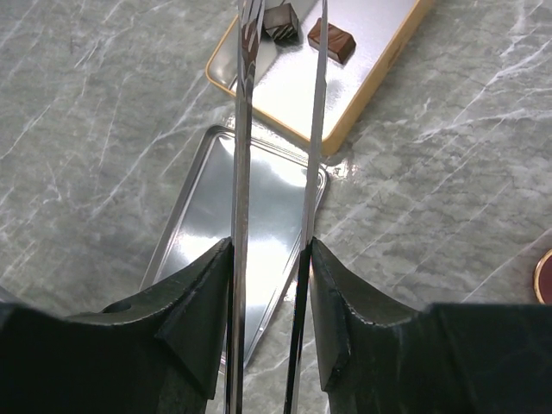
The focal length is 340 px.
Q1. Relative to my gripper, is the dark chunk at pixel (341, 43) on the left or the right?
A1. right

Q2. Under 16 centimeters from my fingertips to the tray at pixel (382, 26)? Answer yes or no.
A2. no

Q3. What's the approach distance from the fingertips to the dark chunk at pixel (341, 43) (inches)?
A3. about 7.5 inches

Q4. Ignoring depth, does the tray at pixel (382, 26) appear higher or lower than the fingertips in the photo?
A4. higher

